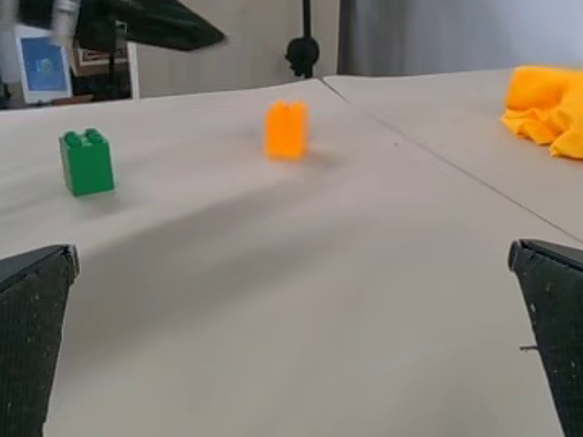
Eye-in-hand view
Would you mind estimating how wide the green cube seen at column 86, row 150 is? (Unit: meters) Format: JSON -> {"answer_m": 0.035}
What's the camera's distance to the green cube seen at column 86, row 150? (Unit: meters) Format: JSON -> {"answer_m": 0.479}
